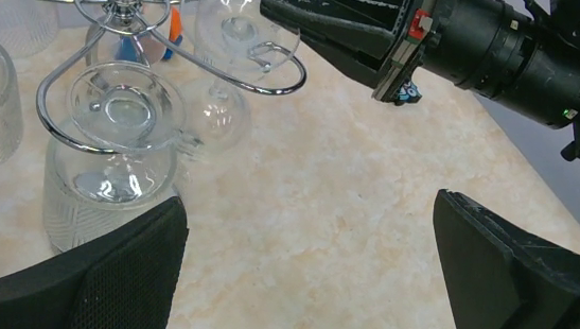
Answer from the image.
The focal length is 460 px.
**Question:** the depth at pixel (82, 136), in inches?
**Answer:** 8.3 inches.

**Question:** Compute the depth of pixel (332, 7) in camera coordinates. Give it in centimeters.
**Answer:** 26.6 centimeters.

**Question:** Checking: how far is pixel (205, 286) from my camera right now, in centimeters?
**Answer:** 53.5 centimeters.

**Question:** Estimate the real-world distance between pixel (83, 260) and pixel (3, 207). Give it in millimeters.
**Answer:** 503 millimeters.

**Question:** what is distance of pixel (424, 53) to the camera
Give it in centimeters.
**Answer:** 25.3 centimeters.

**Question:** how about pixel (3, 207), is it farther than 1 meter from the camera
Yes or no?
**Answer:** No.

